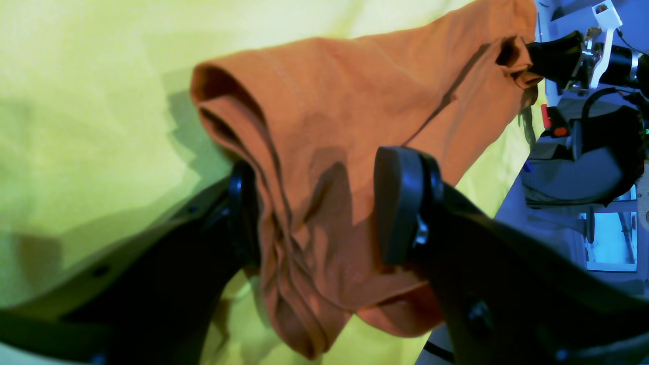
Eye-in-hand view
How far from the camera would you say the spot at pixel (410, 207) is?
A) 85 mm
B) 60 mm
A
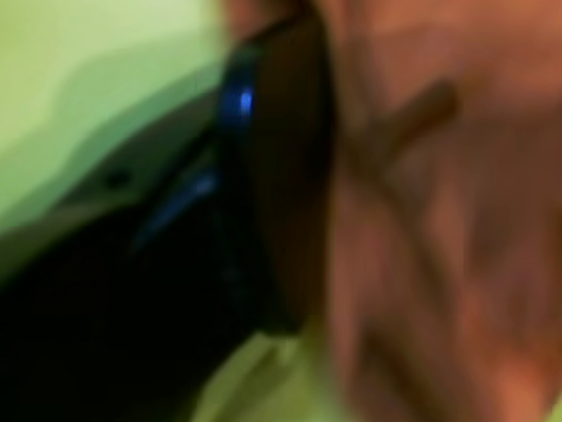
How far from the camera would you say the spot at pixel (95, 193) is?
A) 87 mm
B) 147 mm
A
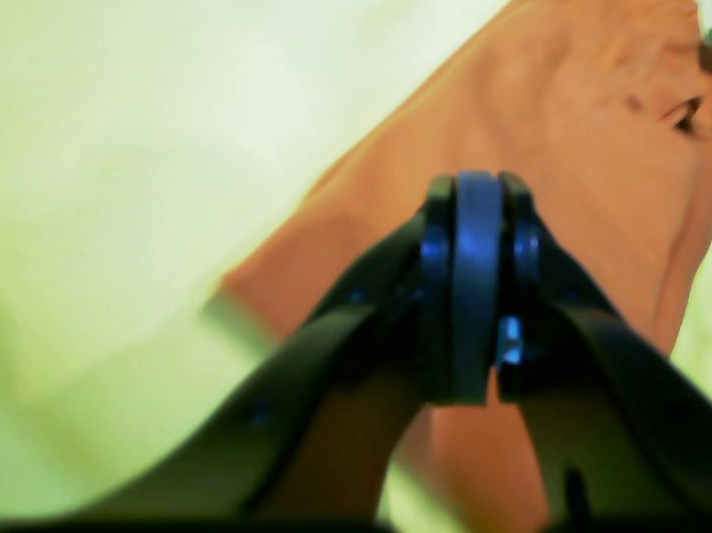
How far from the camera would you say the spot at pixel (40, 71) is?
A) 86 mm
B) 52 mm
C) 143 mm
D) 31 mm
C
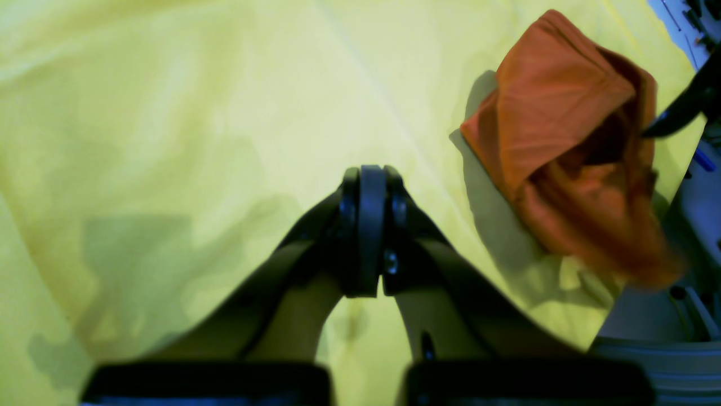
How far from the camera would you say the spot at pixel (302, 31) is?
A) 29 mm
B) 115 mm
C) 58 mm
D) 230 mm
D
